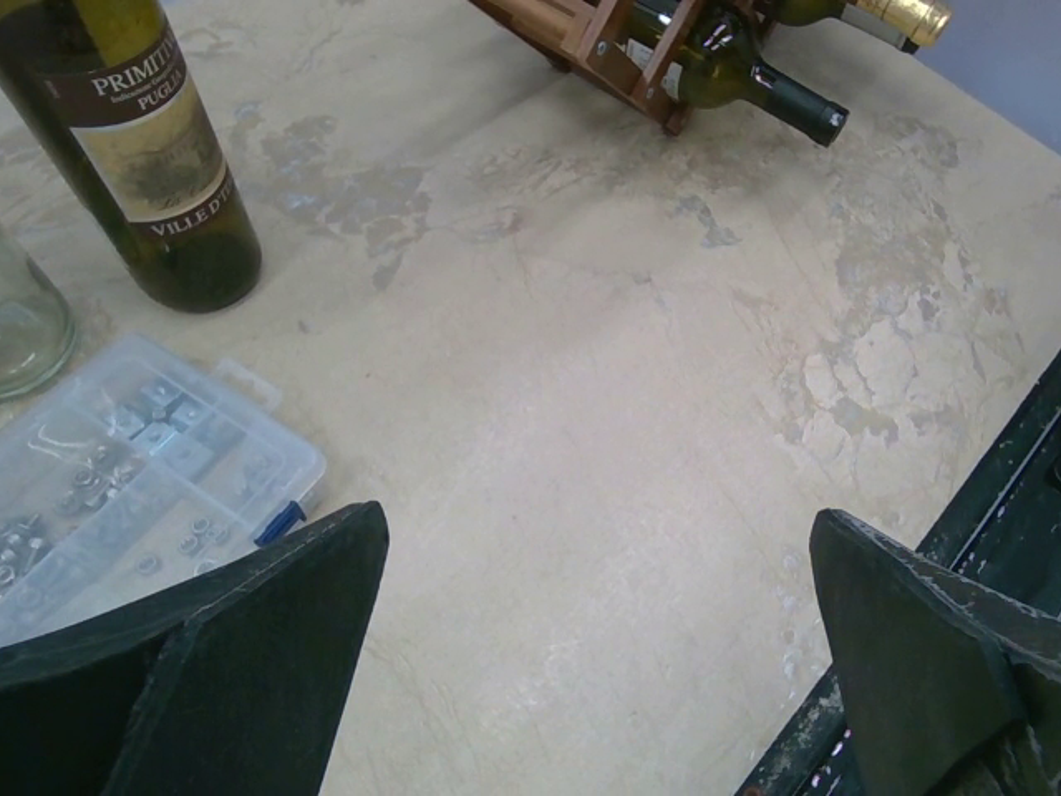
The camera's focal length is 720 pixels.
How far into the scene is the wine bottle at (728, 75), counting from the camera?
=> 51.3 cm
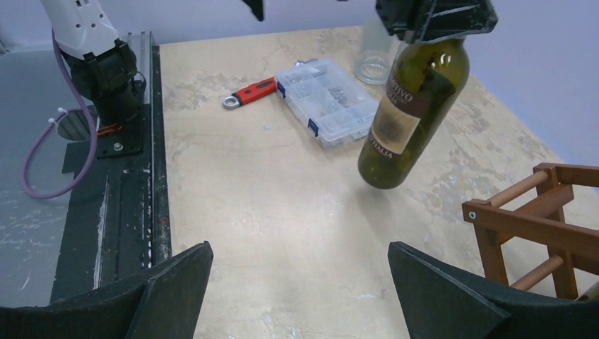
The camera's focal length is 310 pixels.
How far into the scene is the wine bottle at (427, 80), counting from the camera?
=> 29.5 cm
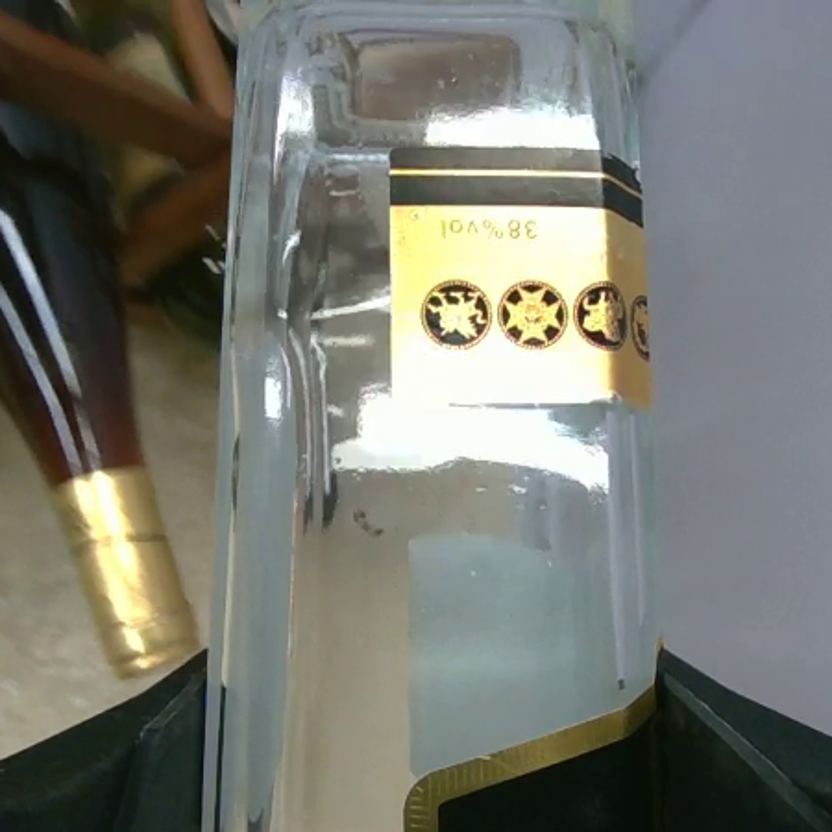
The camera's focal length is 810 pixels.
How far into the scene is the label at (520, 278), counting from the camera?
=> 11.1 cm
